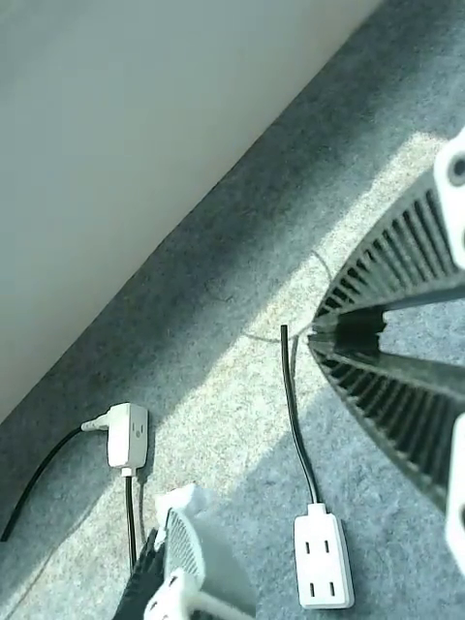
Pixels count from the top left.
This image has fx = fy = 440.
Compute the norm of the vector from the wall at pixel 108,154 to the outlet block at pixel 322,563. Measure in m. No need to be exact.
0.33 meters
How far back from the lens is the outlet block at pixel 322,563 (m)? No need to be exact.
0.26 meters
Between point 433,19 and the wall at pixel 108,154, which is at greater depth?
point 433,19
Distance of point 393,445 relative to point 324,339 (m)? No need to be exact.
0.04 meters
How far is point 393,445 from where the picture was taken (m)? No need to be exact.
0.09 meters
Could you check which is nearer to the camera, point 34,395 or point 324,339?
point 324,339
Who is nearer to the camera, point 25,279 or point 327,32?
point 25,279
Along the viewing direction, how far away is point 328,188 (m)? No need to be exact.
0.40 meters
